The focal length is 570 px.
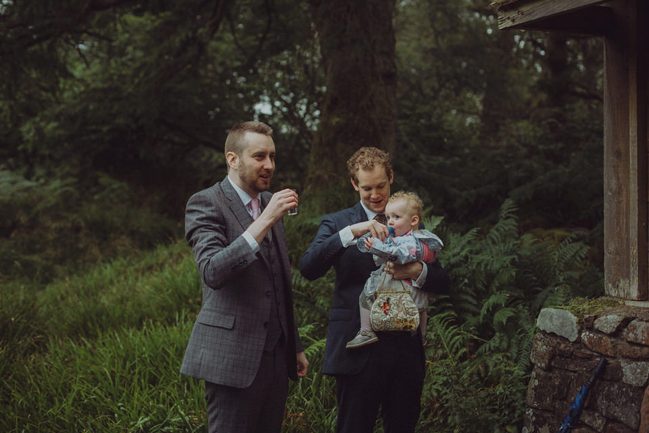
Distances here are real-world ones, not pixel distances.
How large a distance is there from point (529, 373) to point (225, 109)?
9562 millimetres

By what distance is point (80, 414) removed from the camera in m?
4.49

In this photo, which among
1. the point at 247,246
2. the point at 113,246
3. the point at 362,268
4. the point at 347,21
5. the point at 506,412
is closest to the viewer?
the point at 247,246

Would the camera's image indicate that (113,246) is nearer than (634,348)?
No

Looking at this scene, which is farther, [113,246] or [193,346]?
[113,246]

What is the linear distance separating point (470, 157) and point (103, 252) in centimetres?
701

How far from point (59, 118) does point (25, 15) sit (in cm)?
363

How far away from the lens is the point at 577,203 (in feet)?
26.4

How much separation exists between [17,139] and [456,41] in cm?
1091

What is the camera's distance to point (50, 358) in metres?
5.52

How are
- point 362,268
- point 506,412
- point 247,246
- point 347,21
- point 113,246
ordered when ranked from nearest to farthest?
1. point 247,246
2. point 362,268
3. point 506,412
4. point 347,21
5. point 113,246

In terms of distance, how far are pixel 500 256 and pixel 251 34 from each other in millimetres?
8219

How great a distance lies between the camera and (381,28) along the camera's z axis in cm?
818

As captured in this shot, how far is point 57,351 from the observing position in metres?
5.72

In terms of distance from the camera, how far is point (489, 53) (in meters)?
13.8

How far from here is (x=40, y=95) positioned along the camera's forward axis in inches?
371

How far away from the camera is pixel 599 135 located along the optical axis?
10703mm

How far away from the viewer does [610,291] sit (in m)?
3.86

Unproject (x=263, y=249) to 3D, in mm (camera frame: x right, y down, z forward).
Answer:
(-328, 181, 3084)

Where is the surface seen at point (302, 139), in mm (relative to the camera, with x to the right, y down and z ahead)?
(-486, -1696, 12578)

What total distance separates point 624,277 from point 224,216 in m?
2.66

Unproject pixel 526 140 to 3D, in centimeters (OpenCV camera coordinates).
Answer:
(392, -147, 1102)

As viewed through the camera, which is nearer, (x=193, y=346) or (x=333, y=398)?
(x=193, y=346)
